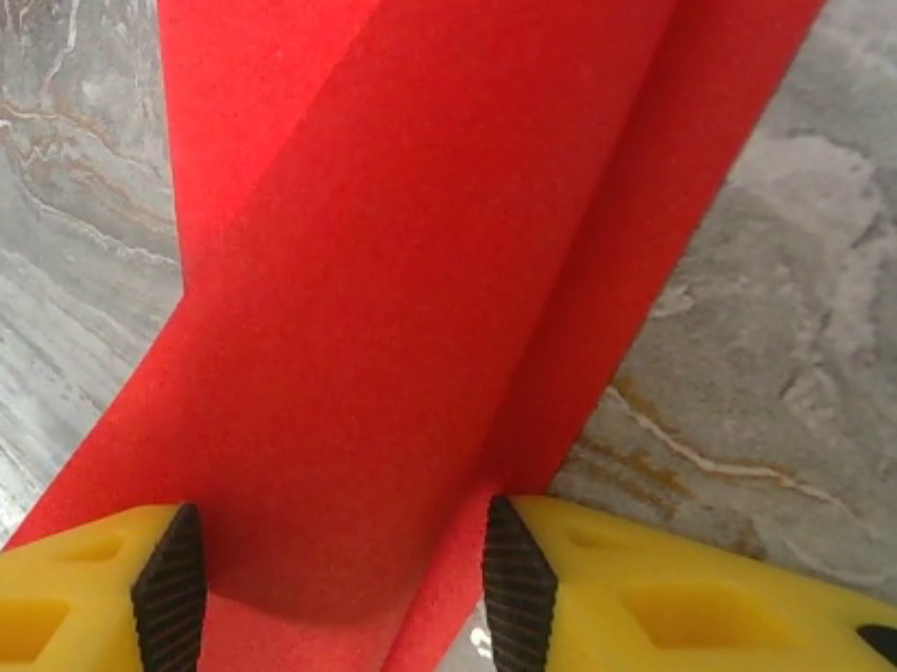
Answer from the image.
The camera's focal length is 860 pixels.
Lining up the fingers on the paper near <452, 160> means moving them 0.009 metres to the right and 0.045 metres up.
